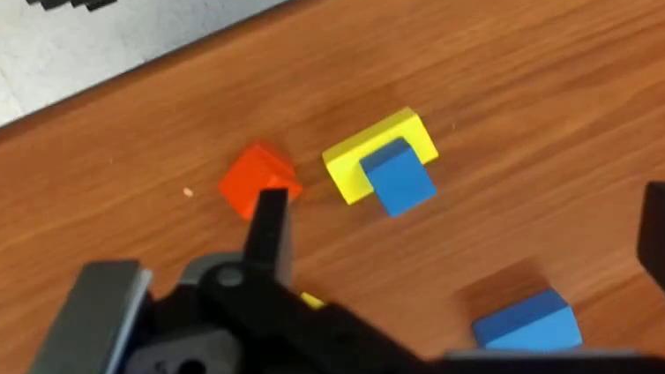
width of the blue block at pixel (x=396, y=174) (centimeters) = 2.9
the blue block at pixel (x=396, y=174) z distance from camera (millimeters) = 346
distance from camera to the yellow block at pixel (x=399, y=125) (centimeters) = 37.5
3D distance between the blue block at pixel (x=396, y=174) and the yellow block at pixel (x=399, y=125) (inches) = 1.5
